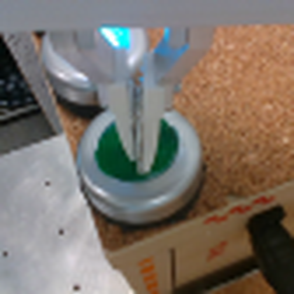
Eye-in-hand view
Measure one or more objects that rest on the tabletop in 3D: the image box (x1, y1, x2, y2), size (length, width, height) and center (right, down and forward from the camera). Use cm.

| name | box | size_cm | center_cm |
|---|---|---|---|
| silver round push light | [77, 112, 203, 224] | [6.5, 5.6, 3.8] | [-0.2, 1.4, 20.3] |

